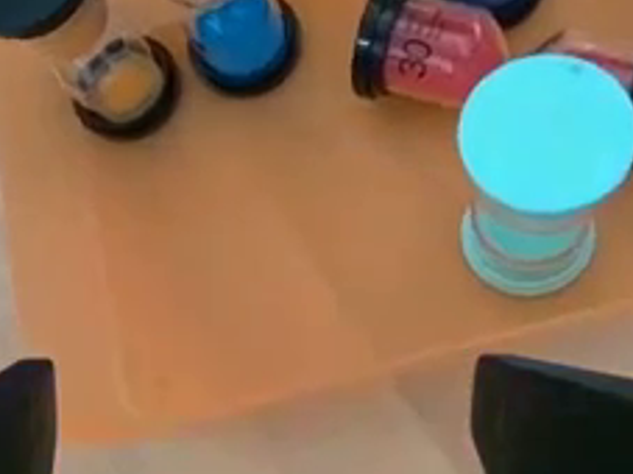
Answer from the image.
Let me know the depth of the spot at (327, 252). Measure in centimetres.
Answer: Its depth is about 35 cm.
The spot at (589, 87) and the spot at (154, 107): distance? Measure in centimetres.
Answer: They're about 18 cm apart.
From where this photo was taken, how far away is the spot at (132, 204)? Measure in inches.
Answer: 14 in from the camera.
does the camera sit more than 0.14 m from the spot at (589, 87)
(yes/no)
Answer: Yes
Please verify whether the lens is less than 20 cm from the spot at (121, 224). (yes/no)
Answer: No
